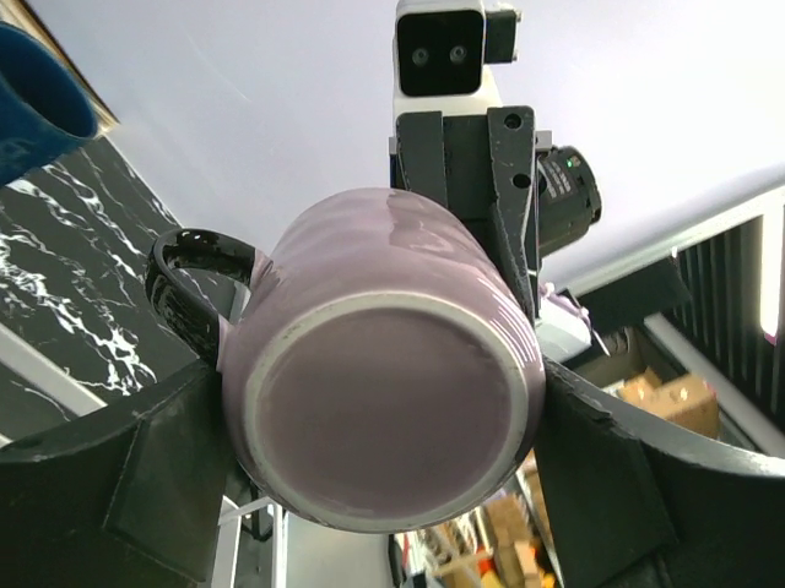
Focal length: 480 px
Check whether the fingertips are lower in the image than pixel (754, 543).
no
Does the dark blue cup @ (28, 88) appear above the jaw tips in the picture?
yes
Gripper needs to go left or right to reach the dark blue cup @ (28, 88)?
left
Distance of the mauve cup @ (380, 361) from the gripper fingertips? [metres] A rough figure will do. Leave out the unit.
0.04
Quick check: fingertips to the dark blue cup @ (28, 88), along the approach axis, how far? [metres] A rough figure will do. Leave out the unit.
0.28
